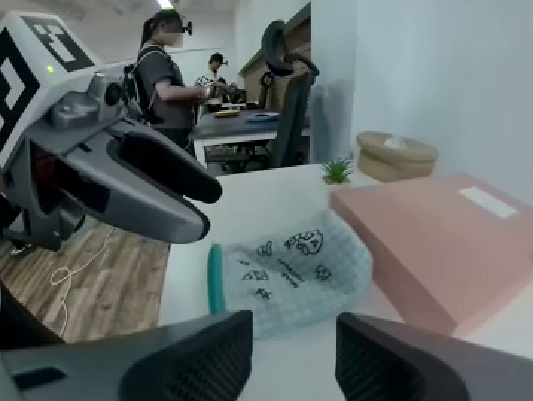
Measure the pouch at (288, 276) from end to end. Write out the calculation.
True size: about 17.1 cm
Endpoints: (208, 304), (368, 250)
Apparent size = sqrt((368 - 208)^2 + (304 - 250)^2) = 169 px
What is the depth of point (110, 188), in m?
0.109
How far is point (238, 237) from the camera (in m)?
0.336
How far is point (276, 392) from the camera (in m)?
0.152
